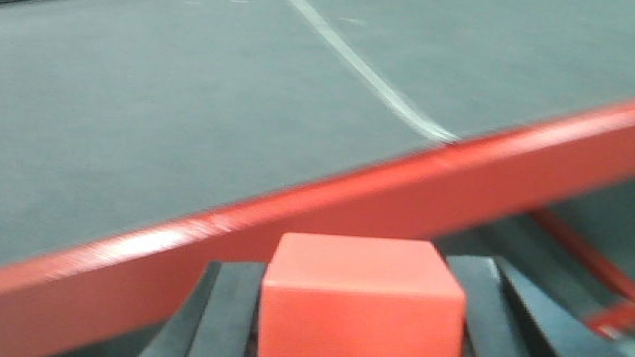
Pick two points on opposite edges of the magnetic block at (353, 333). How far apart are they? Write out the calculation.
Real size ≈ 3.2 cm
Edge pixels: (259, 330), (462, 337)
Size in the image = √((462 - 259)² + (337 - 330)²) = 203 px
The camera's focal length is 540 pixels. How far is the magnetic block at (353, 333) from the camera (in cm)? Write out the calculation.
Depth = focal length × real size / size in the image = 540 × 3.2 / 203 = 8.5 cm
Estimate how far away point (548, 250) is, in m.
1.595
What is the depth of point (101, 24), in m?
1.054
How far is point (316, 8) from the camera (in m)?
1.082
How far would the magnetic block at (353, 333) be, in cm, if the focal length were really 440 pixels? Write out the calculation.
Depth = focal length × real size / size in the image = 440 × 3.2 / 203 = 6.9 cm
